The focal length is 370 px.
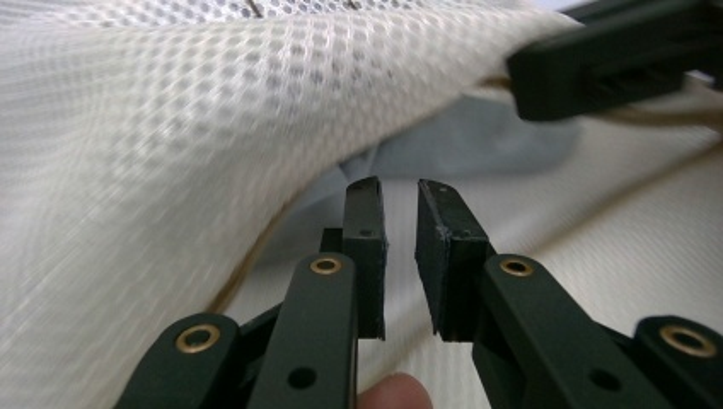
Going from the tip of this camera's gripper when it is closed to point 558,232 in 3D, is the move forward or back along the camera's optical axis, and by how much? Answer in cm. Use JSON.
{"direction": "forward", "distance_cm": 4.0}

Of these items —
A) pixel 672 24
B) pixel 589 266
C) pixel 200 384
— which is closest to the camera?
pixel 200 384

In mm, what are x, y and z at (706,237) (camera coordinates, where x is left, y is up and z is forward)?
(-140, -13, 149)

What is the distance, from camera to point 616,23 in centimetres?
8.8

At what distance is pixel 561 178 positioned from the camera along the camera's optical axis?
0.530 feet

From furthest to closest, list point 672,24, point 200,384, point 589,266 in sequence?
1. point 589,266
2. point 672,24
3. point 200,384

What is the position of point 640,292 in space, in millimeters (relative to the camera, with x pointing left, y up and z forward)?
(-104, -33, 138)

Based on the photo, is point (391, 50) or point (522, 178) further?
point (522, 178)

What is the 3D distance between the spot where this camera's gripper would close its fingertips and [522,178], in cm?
8.2

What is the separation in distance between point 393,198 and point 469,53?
0.071m

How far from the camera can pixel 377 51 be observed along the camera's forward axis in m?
0.092

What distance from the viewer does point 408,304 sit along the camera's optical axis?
0.125 m

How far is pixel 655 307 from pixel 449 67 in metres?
0.119

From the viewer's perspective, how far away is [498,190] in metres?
0.162

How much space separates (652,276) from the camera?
14.0cm

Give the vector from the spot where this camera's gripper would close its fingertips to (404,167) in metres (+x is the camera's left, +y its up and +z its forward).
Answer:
(-0.009, 0.018, 0.051)

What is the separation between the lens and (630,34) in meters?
0.087

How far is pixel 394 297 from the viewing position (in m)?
0.125

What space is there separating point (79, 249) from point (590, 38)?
0.460 ft

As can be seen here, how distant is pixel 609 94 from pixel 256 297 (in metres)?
0.122

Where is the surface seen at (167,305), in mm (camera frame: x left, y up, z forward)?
(48, -25, 92)

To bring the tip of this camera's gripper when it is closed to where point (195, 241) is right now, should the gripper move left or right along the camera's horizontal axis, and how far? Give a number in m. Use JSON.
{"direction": "left", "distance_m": 0.051}

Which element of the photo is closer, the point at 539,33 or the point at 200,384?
the point at 200,384

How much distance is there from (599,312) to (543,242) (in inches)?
1.23

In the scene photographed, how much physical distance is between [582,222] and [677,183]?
2.02 inches

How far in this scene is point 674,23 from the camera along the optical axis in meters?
0.085
